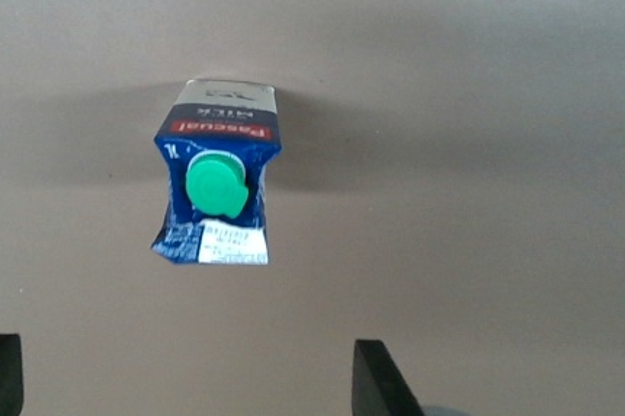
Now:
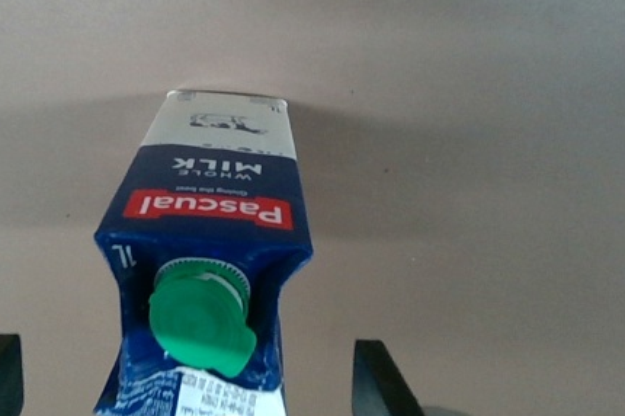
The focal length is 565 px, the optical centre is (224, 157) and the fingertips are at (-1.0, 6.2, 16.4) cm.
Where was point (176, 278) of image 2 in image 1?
[202, 161]
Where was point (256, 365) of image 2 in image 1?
[248, 213]
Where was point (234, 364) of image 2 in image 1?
[235, 208]
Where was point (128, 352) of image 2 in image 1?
[173, 207]
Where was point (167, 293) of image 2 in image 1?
[197, 169]
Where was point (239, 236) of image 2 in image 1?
[238, 140]
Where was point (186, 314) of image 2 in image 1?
[208, 180]
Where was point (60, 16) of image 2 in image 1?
[111, 26]
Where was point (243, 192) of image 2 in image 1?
[241, 123]
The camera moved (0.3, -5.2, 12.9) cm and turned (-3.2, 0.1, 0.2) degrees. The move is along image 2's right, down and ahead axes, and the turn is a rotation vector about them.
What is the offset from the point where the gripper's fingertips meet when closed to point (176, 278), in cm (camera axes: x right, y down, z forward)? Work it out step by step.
In image 1: (202, 161)
Lens distortion: small
Without the rotation = (202, 161) rotated by (3.2, -0.1, -0.2) degrees = (201, 130)
Shift in y = 130 - 278 = -148 px
Pixels from centre = 130 - 157 = -27 px
Depth = (focal length * move down - pixels from centre * move ahead) / shift = (565 * (-5.2) - (-27) * 12.9) / (-148) = (-2938 - (-348.3)) / (-148) = -2589.7 / (-148) = 17.5 cm
Right of the camera = (x - centre x) * depth / focal length = (176 - 224) * 17.5 / 565 = -1.5 cm
Down from the camera = (y - centre y) * depth / focal length = (278 - 157) * 17.5 / 565 = 3.7 cm
From the fingertips = (right, down, depth) - fingertips = (-1.5, 3.7, 17.5) - (-1.0, 6.2, 16.4) = (-0.5, -2.5, 1.1) cm
Between the fingers? no
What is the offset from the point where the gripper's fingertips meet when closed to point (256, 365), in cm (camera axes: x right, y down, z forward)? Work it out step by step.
In image 1: (248, 213)
Lens distortion: small
Without the rotation = (248, 213) rotated by (3.2, -0.1, -0.2) degrees = (247, 181)
Shift in y = 181 - 365 = -184 px
Pixels from centre = 181 - 157 = 24 px
Depth = (focal length * move down - pixels from centre * move ahead) / shift = (565 * (-5.2) - 24 * 12.9) / (-184) = (-2938 - 309.6) / (-184) = -3247.6 / (-184) = 17.6 cm
Right of the camera = (x - centre x) * depth / focal length = (256 - 224) * 17.6 / 565 = 1.0 cm
Down from the camera = (y - centre y) * depth / focal length = (365 - 157) * 17.6 / 565 = 6.5 cm
From the fingertips = (right, down, depth) - fingertips = (1.0, 6.5, 17.6) - (-1.0, 6.2, 16.4) = (2.0, 0.3, 1.2) cm
Between the fingers? maybe
